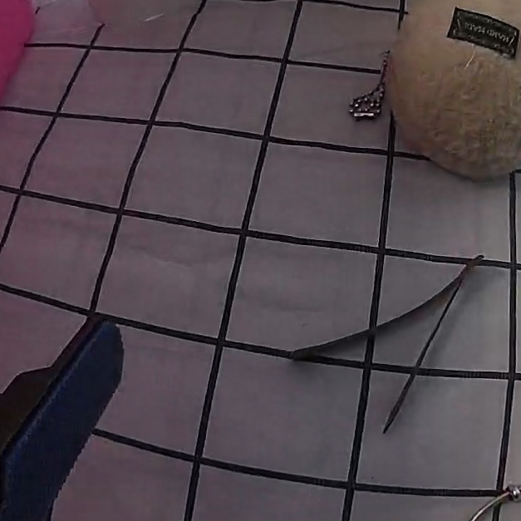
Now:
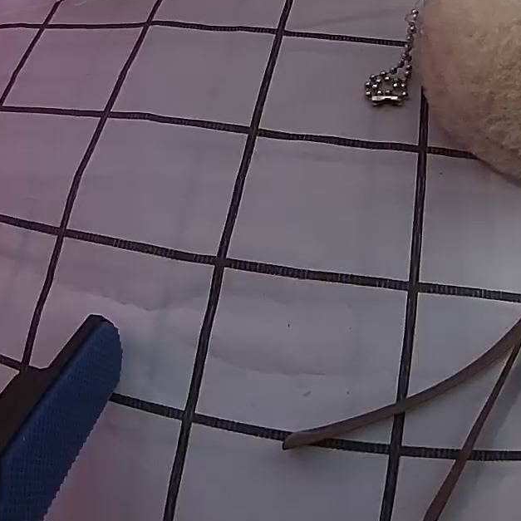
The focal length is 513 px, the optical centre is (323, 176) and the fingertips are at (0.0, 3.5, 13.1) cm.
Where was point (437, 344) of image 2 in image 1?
[397, 291]
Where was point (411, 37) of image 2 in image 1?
[384, 69]
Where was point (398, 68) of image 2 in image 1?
[374, 92]
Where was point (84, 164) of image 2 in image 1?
[136, 161]
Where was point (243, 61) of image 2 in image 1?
[256, 83]
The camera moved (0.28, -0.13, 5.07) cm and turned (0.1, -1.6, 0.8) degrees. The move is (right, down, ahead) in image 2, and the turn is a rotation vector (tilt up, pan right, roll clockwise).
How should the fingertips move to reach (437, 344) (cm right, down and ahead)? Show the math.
Match in image 1: (397, 291)
Lens distortion: too large to triangulate
Estimated depth ~ 11.1 cm
Right of the camera ~ 2.6 cm
Down from the camera ~ 3.9 cm
From the fingertips = (right, down, depth) - fingertips = (2.6, 3.9, 11.1) - (0.0, 3.5, 13.1) = (2.6, 0.4, -2.0) cm
Between the fingers? maybe
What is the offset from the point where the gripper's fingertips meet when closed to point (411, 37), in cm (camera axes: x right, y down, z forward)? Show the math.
Match in image 1: (384, 69)
Lens distortion: small
Without the rotation = (384, 69) rotated by (-0.1, 1.6, -0.8) degrees = (397, 69)
Shift in y = 69 - 37 = 32 px
Pixels from centre = 69 - 176 = -107 px
Depth = (focal length * move down - pixels from centre * move ahead) / shift = (513 * (-0.13) - (-107) * 5.07) / 32 = (-66.69 - (-542.49)) / 32 = 475.8 / 32 = 14.9 cm
Right of the camera = (x - centre x) * depth / focal length = (411 - 323) * 14.9 / 513 = 2.6 cm
Down from the camera = (y - centre y) * depth / focal length = (37 - 176) * 14.9 / 513 = -4.0 cm
From the fingertips = (right, down, depth) - fingertips = (2.6, -4.0, 14.9) - (0.0, 3.5, 13.1) = (2.6, -7.5, 1.8) cm
Between the fingers? no
